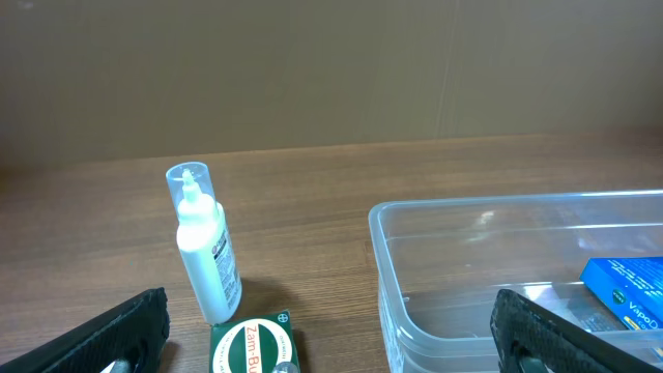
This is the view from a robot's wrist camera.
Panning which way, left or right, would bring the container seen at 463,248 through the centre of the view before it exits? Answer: right
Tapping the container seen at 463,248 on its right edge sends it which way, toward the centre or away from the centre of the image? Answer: toward the centre
